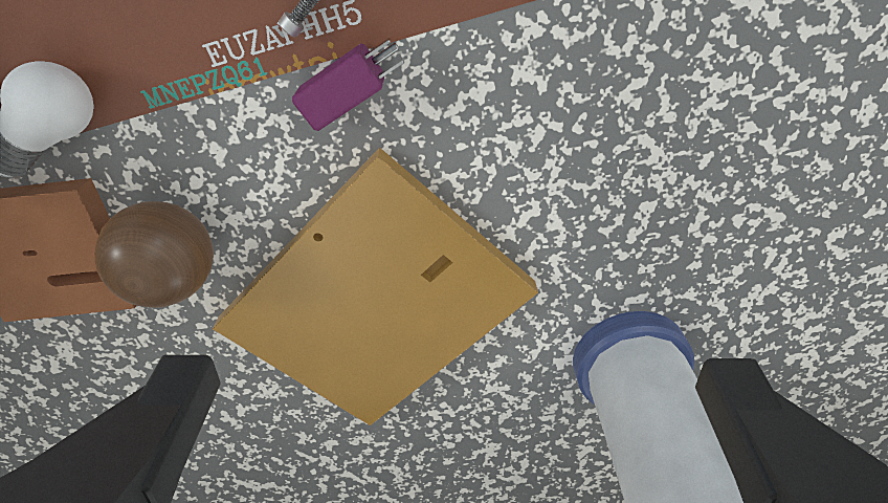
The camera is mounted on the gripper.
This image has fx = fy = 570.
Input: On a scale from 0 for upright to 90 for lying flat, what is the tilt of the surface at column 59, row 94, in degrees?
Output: 37°
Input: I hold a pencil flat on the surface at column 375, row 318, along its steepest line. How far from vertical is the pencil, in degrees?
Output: 90°
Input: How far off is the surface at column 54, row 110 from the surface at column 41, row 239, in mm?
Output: 107 mm
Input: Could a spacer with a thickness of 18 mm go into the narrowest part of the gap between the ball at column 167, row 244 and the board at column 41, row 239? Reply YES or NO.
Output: NO
